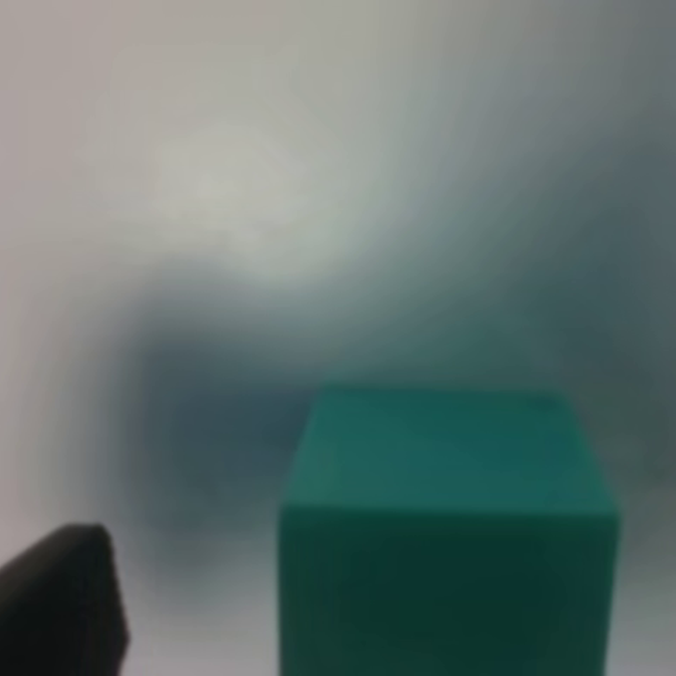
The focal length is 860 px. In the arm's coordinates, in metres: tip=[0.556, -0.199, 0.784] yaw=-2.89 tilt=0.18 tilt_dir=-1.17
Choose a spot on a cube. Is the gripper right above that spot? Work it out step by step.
Cube: pixel (447, 523)
Going straight down, the gripper lands at: (453, 552)
Gap right in the image ≈ -0.002 m
Gap up in the image ≈ 0.010 m
Image right, in the arm's axes = (cos(yaw), sin(yaw)) = (cos(-2.89), sin(-2.89)) = (-0.969, -0.249)
Image up, in the arm's axes = (-sin(yaw), cos(yaw)) = (0.249, -0.969)
Move = gap right · image right + gap up · image up = -0.002 · (-0.969, -0.249) + 0.010 · (0.249, -0.969) = (0.004, -0.009) m
New position = tip + move = (0.556, -0.199) + (0.004, -0.009) = (0.560, -0.208) m
Length of the move = √(0.004² + (-0.009)²) = 0.010 m
Lined up (within 0.02 m)? 0.010 < 0.02, so yes
